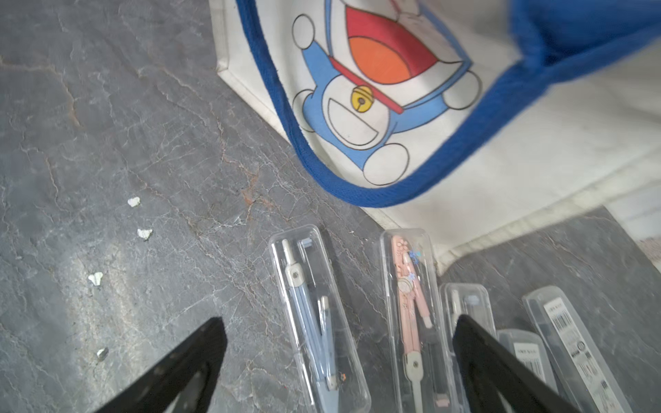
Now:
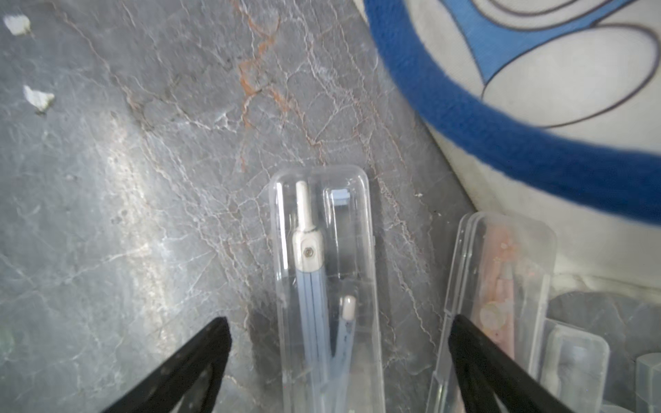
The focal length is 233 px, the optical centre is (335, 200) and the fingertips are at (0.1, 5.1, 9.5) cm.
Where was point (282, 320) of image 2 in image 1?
[288, 323]
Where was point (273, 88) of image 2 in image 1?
[261, 198]
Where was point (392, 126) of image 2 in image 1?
[328, 200]
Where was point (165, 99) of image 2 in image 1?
[207, 217]
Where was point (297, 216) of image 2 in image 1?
[285, 259]
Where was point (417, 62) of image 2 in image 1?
[322, 170]
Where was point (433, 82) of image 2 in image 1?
[329, 178]
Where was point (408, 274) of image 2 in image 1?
[357, 278]
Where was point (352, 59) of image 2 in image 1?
[299, 174]
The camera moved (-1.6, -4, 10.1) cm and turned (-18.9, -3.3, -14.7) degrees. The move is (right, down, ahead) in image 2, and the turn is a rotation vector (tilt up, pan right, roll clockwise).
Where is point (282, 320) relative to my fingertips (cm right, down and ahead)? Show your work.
In image 1: (288, 323)
Lens distortion: small
Without the rotation = (288, 323) rotated by (18.9, 3.3, 14.7) degrees = (288, 224)
Parallax in y = 224 - 320 = -96 px
Pixels from centre = 224 - 200 = 24 px
Depth = (focal length × move down - pixels from centre × move ahead) / parallax = (233 × (-4) - 24 × 10.1) / (-96) = (-932 - 242.4) / (-96) = -1174.4 / (-96) = 12.2 cm
Right of the camera ≈ -2.7 cm
Down from the camera ≈ 5.8 cm
Offset = (right, down, depth) - fingertips = (-2.7, 5.8, 12.2) - (0.1, 5.1, 9.5) = (-2.8, 0.7, 2.7) cm
Between the fingers? no
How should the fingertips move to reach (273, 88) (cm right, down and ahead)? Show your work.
In image 1: (261, 198)
Lens distortion: small, but non-square pixels can throw off triangulation
Depth by eye ≈ 12.4 cm
Right of the camera ≈ -3.3 cm
Down from the camera ≈ -5.5 cm
Offset = (right, down, depth) - fingertips = (-3.3, -5.5, 12.4) - (0.1, 5.1, 9.5) = (-3.4, -10.6, 2.9) cm
Between the fingers? no
